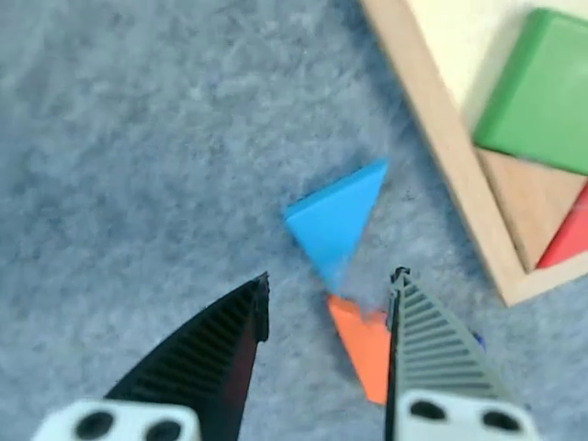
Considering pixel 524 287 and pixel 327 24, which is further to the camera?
pixel 524 287

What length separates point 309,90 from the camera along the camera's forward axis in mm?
114

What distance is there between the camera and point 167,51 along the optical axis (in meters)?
0.110

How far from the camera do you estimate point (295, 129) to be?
11.9cm

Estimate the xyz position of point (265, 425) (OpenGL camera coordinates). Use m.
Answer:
(-0.012, -0.087, -0.175)

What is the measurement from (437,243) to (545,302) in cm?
4.9

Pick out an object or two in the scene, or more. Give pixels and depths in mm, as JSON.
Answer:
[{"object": "square wooden tray", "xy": [441, 138], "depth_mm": 112}, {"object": "small blue wooden triangle", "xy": [335, 221], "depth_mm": 123}]

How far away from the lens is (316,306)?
0.485 ft

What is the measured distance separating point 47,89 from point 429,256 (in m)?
0.125

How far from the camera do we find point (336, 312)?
0.139 m

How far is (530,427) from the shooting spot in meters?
0.069

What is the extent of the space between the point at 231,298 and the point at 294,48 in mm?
68

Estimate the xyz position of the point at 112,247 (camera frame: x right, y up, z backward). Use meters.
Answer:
(-0.059, -0.009, -0.136)

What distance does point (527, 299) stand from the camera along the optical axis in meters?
0.148

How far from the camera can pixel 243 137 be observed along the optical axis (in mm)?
120

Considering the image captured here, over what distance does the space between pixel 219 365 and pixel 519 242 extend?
3.78 inches

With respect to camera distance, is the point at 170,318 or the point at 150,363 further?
the point at 170,318
